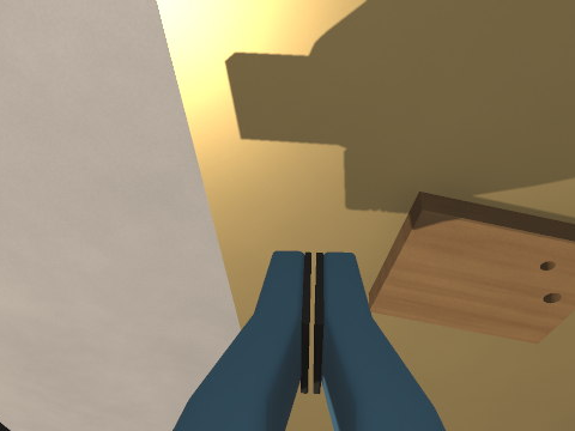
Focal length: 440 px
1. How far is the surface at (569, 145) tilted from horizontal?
approximately 0°
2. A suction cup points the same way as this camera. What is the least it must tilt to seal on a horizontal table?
approximately 43°
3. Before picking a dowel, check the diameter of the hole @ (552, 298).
approximately 0.2 inches
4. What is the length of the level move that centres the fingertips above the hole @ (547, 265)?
approximately 2.7 inches
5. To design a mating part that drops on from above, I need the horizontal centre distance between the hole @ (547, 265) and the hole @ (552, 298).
approximately 0.6 inches
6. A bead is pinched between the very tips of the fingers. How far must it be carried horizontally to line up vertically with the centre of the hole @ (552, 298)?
approximately 3.1 inches
